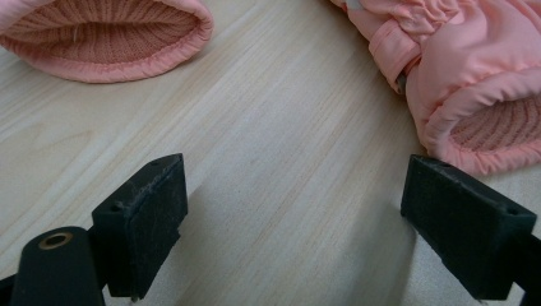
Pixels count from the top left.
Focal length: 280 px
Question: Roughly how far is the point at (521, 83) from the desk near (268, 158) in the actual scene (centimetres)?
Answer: 8

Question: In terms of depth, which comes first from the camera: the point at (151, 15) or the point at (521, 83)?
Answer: point at (521, 83)

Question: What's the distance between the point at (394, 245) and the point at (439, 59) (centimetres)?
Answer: 7

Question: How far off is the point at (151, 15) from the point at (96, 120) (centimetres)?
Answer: 5

